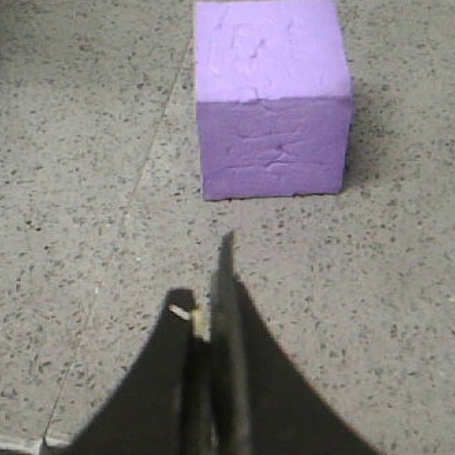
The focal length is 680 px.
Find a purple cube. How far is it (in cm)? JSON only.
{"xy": [275, 86], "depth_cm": 25.0}
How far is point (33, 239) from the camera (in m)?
0.28
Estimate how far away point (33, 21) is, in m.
0.38
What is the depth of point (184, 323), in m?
0.10
